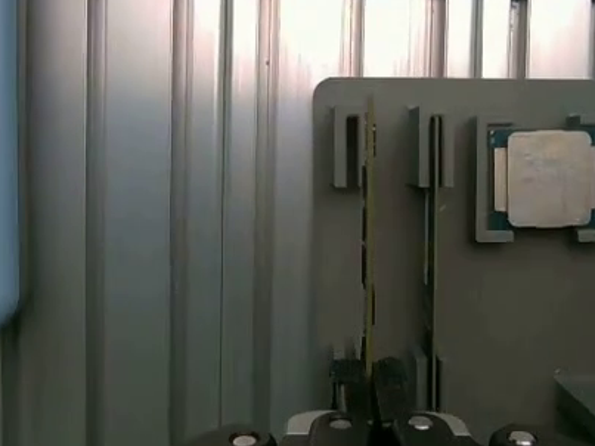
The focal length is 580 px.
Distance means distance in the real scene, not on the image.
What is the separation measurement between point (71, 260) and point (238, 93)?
0.363ft

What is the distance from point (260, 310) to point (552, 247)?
0.142 metres

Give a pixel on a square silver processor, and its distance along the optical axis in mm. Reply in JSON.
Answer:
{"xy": [548, 179], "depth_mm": 252}

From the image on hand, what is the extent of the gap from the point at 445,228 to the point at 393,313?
1.84 inches

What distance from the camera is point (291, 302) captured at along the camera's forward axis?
0.921 feet

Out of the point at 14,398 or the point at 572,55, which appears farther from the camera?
the point at 14,398

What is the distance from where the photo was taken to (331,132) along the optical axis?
26.8cm

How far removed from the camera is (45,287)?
0.932 feet

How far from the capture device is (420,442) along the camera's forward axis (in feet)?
0.333

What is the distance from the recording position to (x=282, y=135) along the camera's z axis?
27.3 centimetres

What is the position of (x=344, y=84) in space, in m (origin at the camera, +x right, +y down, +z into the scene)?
(0.022, -0.064, 0.265)

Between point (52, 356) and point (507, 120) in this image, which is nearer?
point (507, 120)

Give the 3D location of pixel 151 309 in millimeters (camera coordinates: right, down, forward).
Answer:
(-68, 40, 283)

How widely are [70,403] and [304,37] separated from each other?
0.206 metres

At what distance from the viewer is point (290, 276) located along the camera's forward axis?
28.0 cm

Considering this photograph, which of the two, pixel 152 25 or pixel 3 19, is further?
pixel 152 25

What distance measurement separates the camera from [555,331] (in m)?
0.273

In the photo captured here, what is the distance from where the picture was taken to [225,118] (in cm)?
27.5

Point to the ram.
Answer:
[368, 245]
